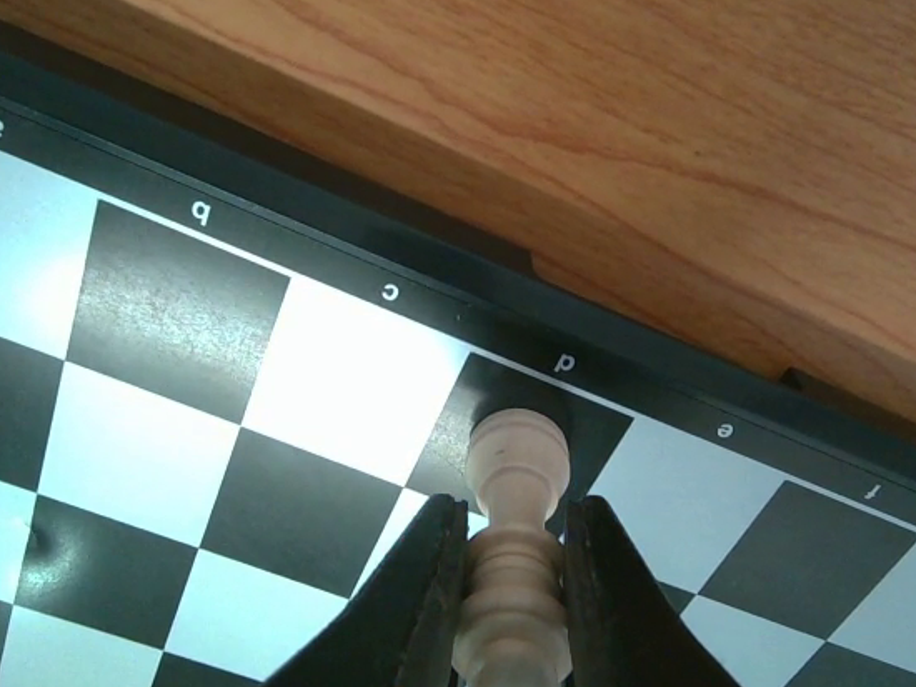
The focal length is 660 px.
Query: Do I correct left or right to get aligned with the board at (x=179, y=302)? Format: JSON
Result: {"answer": "left"}
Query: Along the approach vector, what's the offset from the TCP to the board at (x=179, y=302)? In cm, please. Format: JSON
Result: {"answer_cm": 2.5}
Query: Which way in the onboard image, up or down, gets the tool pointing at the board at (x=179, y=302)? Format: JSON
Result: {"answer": "up"}
